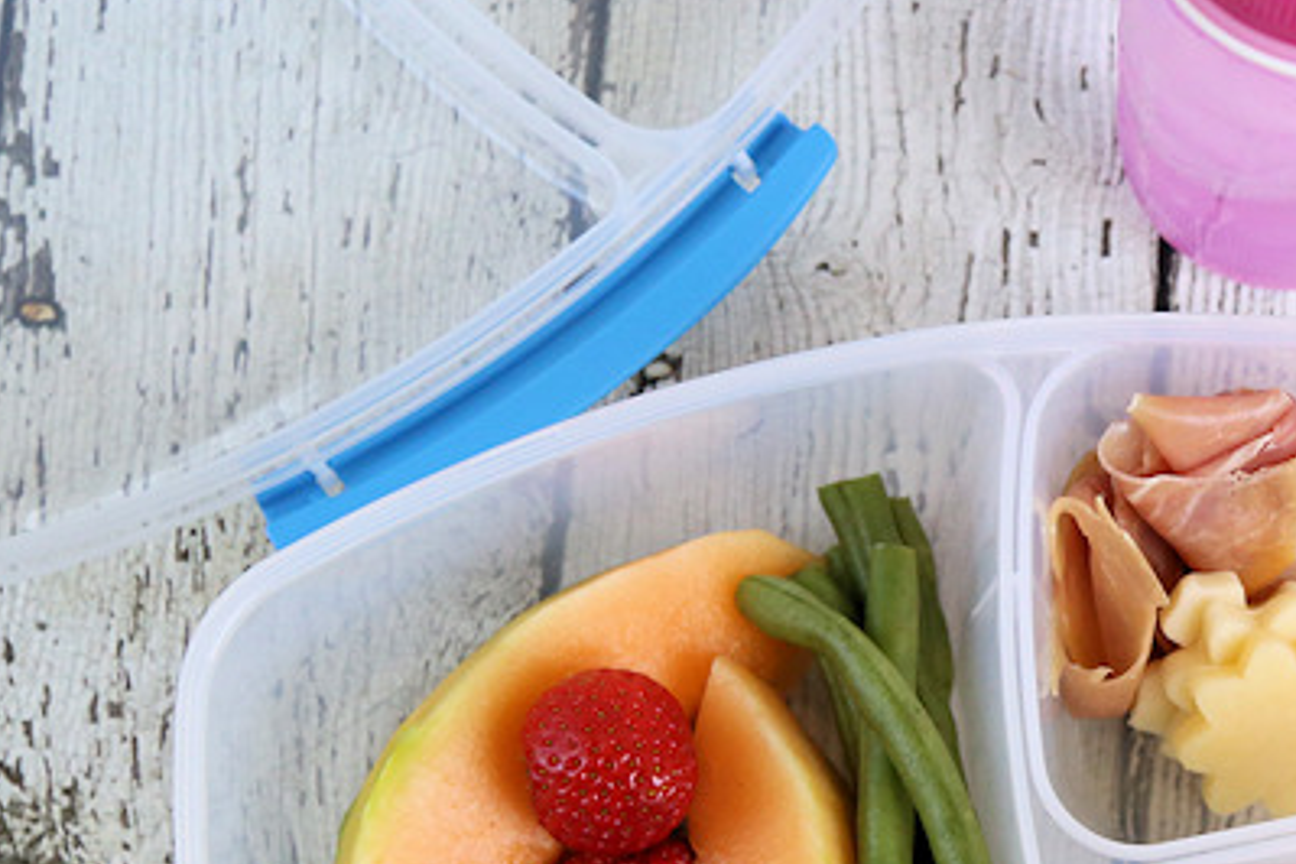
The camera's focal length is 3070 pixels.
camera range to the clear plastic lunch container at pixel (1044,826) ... 0.48 m
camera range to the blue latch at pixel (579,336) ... 0.48 m
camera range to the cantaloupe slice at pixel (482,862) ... 0.47 m
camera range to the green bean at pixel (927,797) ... 0.46 m
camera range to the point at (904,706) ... 0.46 m
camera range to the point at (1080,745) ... 0.50 m
